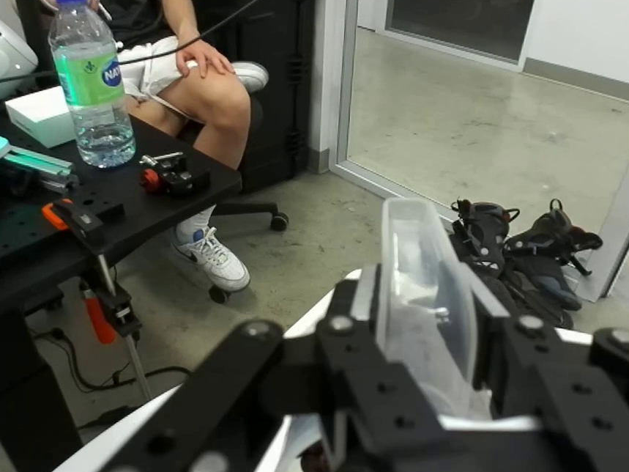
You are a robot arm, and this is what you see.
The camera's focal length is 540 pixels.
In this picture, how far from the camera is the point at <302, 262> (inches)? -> Approximately 74.6 inches.
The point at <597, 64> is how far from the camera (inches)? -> Approximately 134.6 inches.
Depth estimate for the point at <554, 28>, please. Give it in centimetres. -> Approximately 353.7 centimetres.
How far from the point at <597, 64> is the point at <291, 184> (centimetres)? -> Approximately 233.6 centimetres.
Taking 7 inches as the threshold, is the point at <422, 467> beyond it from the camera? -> No.
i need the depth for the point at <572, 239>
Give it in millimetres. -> Approximately 1782 millimetres.
